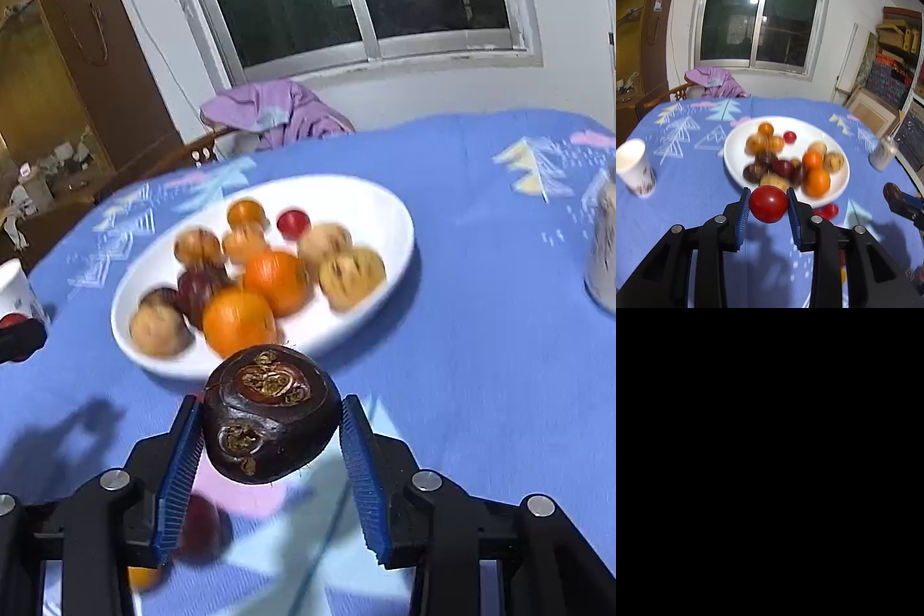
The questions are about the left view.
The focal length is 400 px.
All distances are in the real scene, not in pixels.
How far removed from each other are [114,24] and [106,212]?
99.0 centimetres

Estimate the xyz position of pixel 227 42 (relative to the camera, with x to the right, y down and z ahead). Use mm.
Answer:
(-291, -1031, 1262)

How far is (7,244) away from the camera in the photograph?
1.244 metres

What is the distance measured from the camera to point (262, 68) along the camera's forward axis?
1330 mm

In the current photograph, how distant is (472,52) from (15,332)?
1.439 m

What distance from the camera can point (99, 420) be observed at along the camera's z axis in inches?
10.37

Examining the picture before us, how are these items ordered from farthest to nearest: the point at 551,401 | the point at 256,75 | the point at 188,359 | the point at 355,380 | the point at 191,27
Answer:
the point at 256,75 > the point at 191,27 > the point at 188,359 > the point at 355,380 > the point at 551,401

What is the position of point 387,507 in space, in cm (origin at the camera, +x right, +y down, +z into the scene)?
(1.7, 4.0, 7.1)

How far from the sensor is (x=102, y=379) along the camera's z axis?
11.72 inches

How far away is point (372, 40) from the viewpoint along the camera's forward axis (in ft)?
3.747

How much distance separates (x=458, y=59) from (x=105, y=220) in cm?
119.4

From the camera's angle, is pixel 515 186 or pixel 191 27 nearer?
pixel 515 186

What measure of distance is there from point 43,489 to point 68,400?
0.088 meters

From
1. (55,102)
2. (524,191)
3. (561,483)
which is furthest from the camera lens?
(55,102)

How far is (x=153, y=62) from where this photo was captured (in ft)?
4.005

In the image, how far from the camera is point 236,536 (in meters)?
0.180

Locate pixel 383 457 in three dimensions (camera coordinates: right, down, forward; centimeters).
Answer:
(1.8, 3.5, 8.7)

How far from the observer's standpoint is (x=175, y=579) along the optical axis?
16.5cm

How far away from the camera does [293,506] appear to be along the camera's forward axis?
0.616 ft

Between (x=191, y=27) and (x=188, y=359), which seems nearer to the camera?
(x=188, y=359)

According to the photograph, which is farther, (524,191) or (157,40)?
(157,40)

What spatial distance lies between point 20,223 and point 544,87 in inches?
75.84

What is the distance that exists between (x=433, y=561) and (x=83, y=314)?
432 mm
